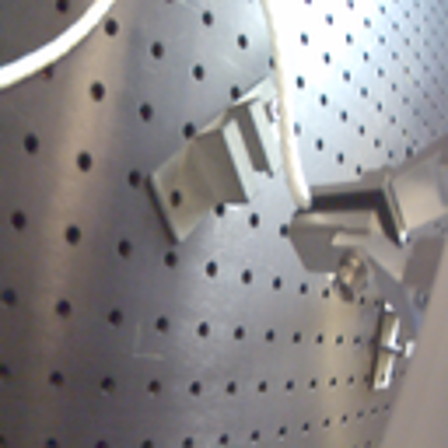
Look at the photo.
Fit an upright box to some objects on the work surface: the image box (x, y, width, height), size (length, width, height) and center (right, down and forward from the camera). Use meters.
gray metal bracket: [150, 80, 130, 162]; [0.087, 0.029, 0.028]; [0.006, -0.029, 0.181] m

